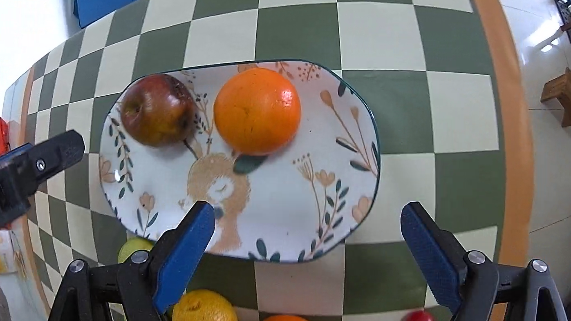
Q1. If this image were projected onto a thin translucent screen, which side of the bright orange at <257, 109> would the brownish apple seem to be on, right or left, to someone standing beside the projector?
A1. Left.

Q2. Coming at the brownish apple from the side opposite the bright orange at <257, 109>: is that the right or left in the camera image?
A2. Left.

